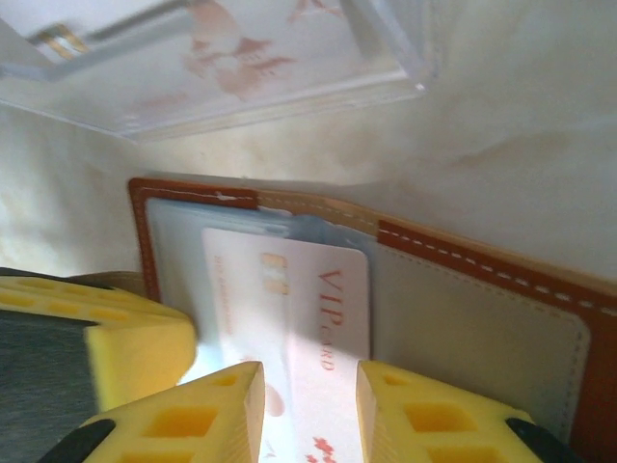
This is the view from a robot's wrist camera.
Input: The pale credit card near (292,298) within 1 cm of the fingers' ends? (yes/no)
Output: No.
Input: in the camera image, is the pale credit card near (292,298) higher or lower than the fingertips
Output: Higher.
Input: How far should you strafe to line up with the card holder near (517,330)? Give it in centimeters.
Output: 4.5 cm right.
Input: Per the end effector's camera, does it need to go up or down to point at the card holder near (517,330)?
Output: Up.
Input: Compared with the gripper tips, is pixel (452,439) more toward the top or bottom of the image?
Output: Bottom.
